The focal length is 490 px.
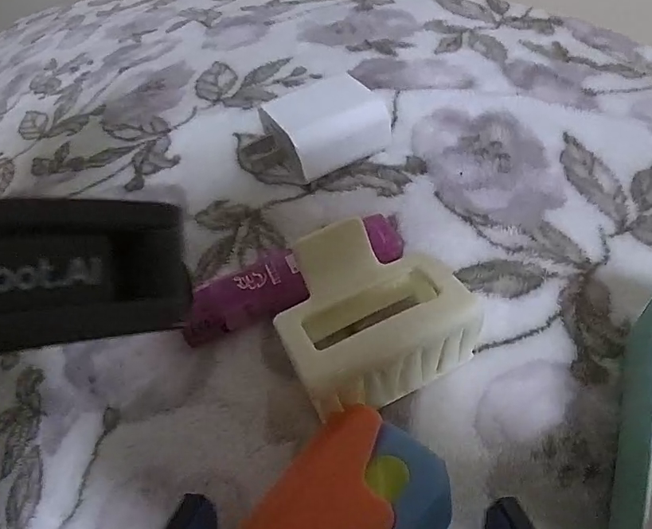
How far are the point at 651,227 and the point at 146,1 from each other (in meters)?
0.475

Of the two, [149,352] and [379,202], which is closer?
[149,352]

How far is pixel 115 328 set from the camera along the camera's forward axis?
0.207ft

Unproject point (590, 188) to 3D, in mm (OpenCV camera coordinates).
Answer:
(110, -37, 185)

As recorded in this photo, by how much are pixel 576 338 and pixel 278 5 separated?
0.320 m

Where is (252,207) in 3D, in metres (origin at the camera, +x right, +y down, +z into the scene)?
(-0.030, -0.024, 0.199)

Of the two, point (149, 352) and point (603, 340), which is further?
point (149, 352)

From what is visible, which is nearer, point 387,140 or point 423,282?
point 423,282

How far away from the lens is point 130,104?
279mm

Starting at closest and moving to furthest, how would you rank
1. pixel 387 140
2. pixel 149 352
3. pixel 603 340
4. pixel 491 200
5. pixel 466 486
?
pixel 466 486
pixel 603 340
pixel 149 352
pixel 491 200
pixel 387 140

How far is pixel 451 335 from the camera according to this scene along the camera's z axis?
124 millimetres

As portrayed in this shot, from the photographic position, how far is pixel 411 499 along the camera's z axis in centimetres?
10.5

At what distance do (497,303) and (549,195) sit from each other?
6.1cm

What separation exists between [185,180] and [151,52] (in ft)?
0.580

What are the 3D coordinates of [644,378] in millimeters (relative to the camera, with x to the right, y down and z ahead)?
(86, 27, 110)

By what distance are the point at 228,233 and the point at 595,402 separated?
0.147m

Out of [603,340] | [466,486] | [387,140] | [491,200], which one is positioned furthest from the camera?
[387,140]

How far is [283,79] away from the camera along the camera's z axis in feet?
0.863

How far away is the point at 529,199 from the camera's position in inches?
7.22

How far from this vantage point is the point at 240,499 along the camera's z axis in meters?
0.128

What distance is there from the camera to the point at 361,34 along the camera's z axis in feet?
0.942

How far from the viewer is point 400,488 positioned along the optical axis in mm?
107

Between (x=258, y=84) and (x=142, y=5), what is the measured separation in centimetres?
26.7
